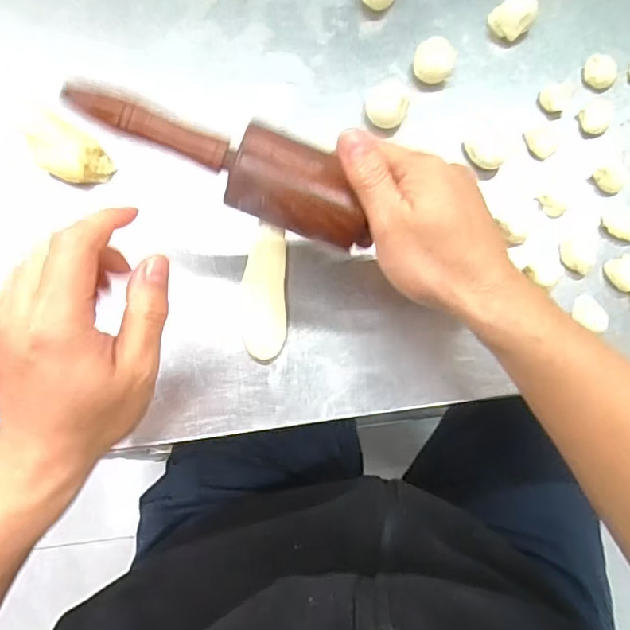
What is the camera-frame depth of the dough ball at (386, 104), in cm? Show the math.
Edges: (387, 79), (387, 131)
Physical size across the view ≈ 4.4 cm
Size in the image = 131 - 79 = 52 px
Focal length ≈ 540 px
Distance from the camera = focal length · physical size / size in the image = 540 · 4.4 / 52 = 45.7 cm
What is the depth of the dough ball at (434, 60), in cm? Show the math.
Edges: (434, 35), (434, 85)
Physical size across the view ≈ 4.3 cm
Size in the image = 85 - 35 = 50 px
Distance from the camera = focal length · physical size / size in the image = 540 · 4.3 / 50 = 46.4 cm
